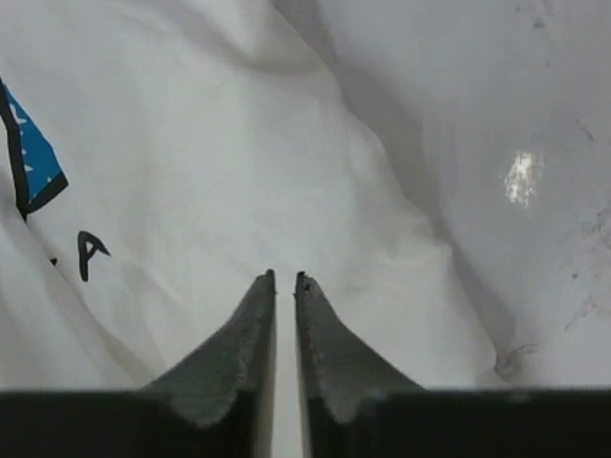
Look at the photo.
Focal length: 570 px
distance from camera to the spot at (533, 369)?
206 mm
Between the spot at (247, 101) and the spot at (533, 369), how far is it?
140 mm
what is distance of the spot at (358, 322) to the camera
211 mm
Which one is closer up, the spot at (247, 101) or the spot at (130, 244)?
The spot at (247, 101)
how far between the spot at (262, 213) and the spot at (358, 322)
54 mm
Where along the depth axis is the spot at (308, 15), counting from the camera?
188 mm
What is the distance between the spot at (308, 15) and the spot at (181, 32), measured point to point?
45 mm
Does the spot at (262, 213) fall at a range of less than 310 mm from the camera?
Yes
